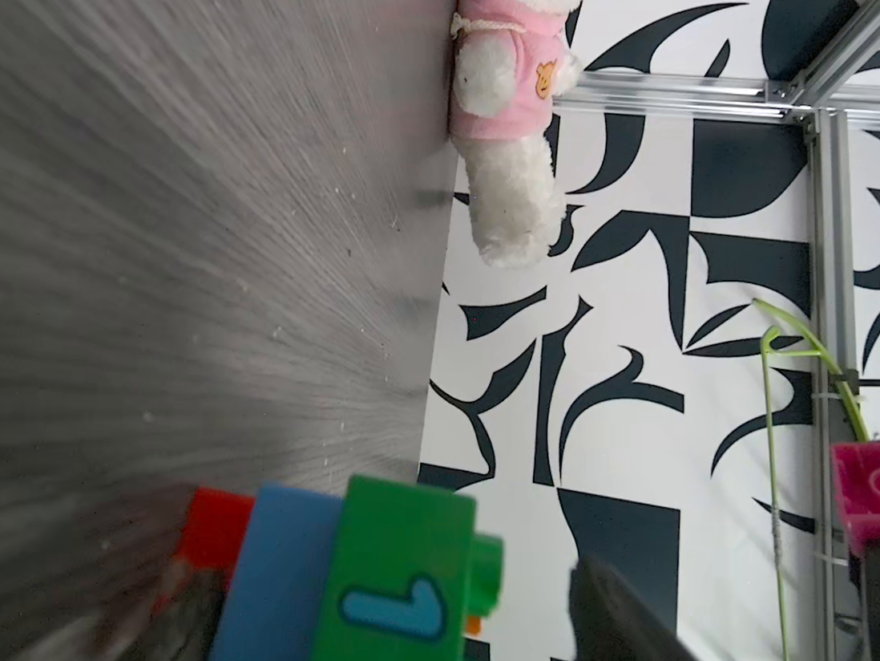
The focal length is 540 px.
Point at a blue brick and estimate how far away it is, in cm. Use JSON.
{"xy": [259, 657], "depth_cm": 8.0}
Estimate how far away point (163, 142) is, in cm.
8.7
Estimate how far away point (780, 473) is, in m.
0.567
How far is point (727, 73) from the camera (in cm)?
64.9
